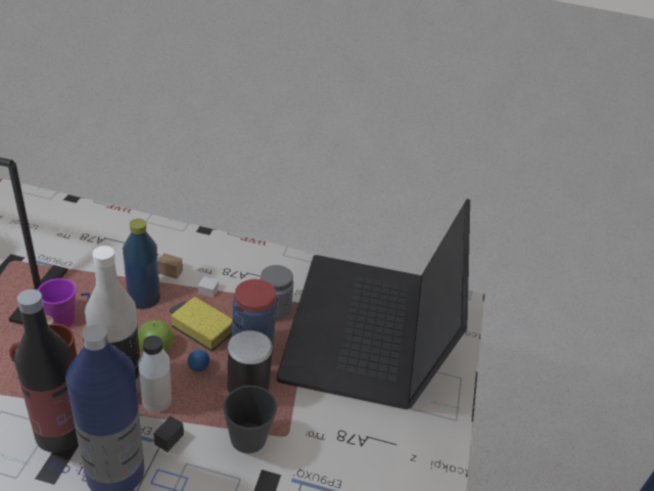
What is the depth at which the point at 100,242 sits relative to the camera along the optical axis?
148.3cm

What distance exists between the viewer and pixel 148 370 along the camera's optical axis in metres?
1.10

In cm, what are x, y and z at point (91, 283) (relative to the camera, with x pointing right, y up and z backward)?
(-47.0, -7.7, -138.5)

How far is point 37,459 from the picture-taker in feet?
3.53

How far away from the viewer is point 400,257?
256.1cm

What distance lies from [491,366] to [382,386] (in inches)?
40.86

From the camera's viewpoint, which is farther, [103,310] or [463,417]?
[463,417]

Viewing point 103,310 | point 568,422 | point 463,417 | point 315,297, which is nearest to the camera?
point 103,310

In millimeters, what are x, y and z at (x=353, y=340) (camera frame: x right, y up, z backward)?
(50, -180, -1325)

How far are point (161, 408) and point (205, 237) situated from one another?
1.541 feet

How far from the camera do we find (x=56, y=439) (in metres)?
1.07

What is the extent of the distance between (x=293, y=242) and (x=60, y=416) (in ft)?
5.13

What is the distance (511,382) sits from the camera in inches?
84.59

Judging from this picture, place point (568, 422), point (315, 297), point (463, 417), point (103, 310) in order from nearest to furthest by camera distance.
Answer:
point (103, 310), point (463, 417), point (315, 297), point (568, 422)

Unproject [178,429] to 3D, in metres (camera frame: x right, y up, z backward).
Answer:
(-0.238, -0.294, -1.111)

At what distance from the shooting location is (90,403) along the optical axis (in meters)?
0.90

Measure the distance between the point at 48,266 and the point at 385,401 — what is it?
0.73 metres

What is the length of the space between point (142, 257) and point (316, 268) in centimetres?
37.8

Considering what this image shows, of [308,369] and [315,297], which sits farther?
[315,297]

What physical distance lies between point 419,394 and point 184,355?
0.43m

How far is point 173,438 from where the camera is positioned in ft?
3.63

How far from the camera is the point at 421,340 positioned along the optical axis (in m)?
1.29

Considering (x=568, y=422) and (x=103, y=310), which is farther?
(x=568, y=422)
